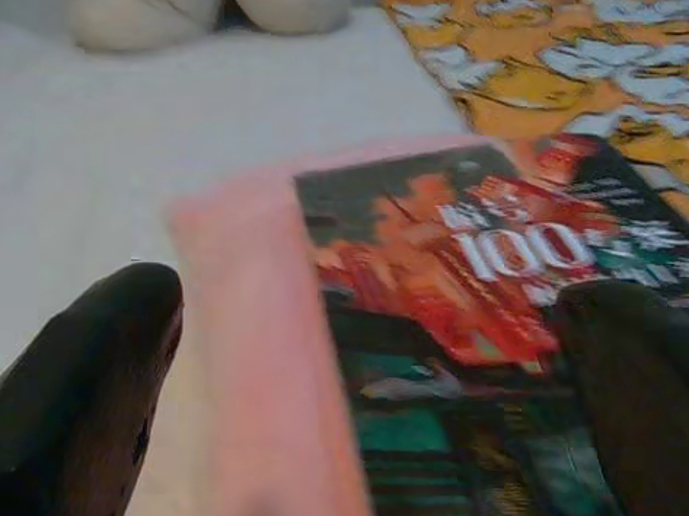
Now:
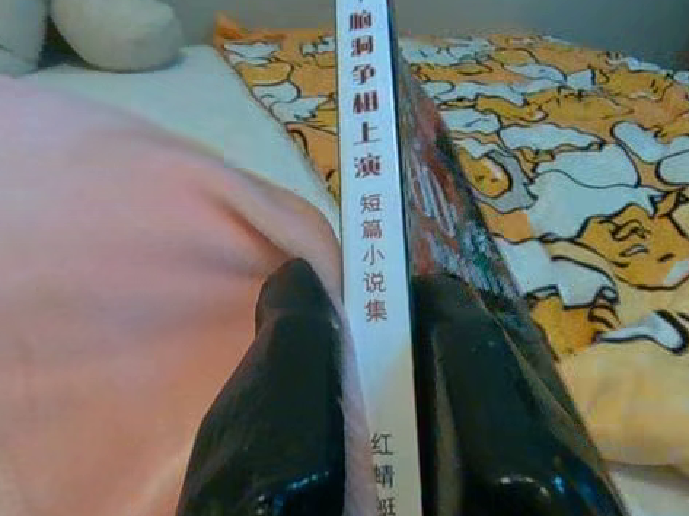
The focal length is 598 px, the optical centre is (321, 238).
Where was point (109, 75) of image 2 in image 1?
[278, 39]
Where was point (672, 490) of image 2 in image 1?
out of view
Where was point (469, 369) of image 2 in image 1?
on the gripper
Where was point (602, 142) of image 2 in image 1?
out of view
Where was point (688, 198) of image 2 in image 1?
out of view
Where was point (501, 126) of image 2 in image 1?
out of view
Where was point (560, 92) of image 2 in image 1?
out of view
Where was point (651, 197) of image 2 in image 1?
out of view
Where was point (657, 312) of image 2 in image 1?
out of view
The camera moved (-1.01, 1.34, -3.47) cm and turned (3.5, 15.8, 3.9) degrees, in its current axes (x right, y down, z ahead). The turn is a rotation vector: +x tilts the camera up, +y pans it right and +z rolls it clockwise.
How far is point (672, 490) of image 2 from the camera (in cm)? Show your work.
Same point in image 1: out of view, so can't triangulate
Depth ≈ 31.4 cm
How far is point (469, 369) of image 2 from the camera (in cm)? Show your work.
Same point in image 1: it moves with the camera, so can't triangulate
Depth ≈ 6.7 cm
